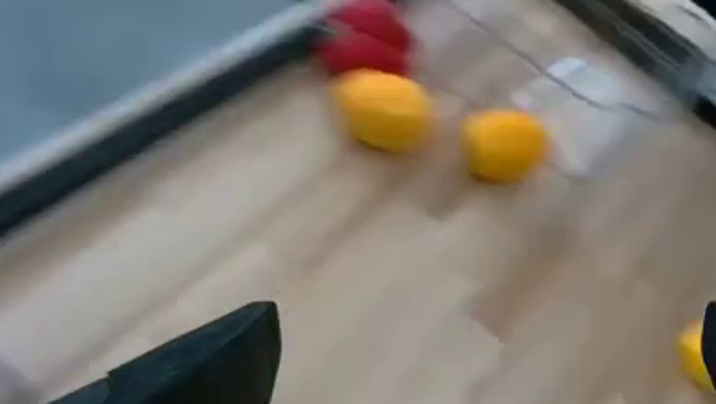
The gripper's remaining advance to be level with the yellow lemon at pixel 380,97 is 356 millimetres.
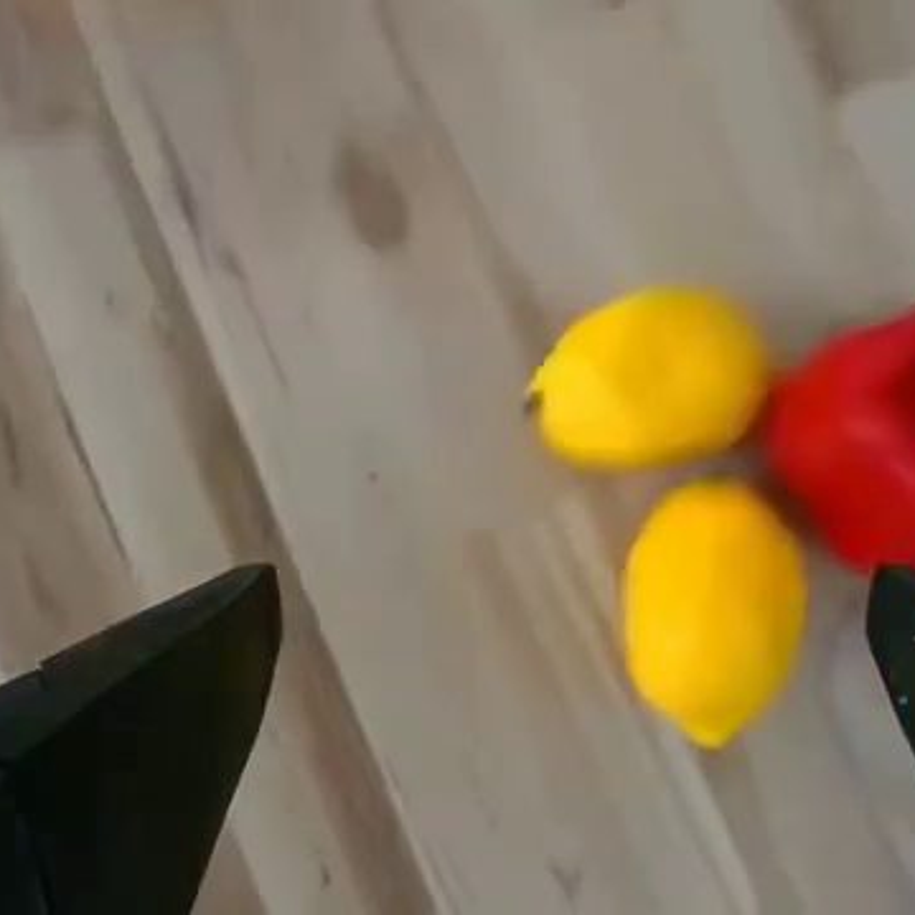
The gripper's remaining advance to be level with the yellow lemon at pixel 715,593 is 91 millimetres.
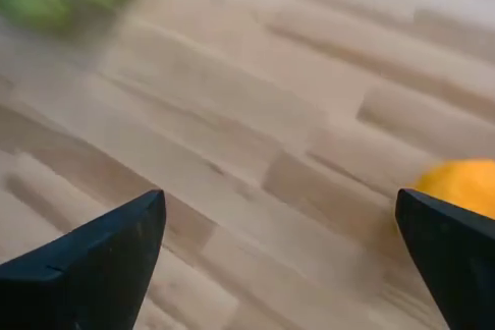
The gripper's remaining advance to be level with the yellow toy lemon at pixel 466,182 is 98 millimetres.
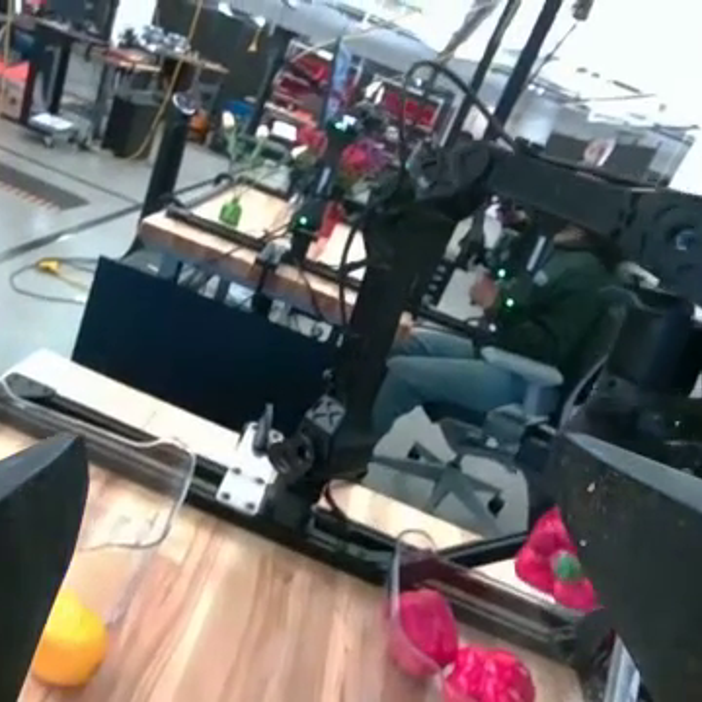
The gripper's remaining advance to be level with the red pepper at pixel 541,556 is 305 millimetres.
